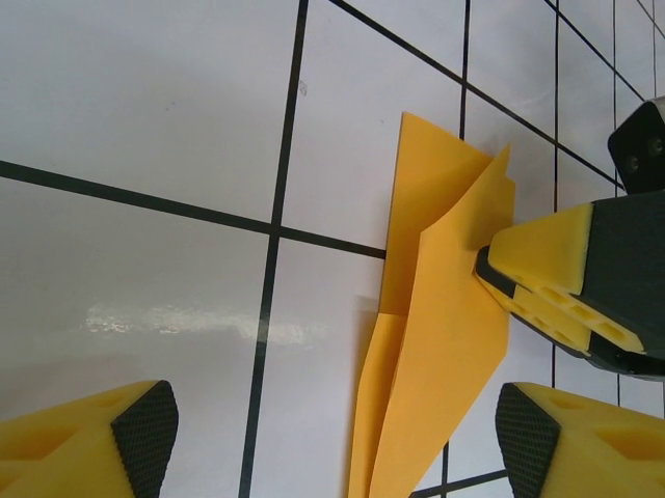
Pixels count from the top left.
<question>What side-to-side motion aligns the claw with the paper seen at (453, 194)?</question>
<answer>5.9 centimetres right</answer>
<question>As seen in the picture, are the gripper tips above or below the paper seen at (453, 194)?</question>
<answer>below</answer>
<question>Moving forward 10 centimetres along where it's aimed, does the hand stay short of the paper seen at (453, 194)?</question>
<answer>yes</answer>
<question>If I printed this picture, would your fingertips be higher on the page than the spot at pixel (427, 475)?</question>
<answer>yes</answer>
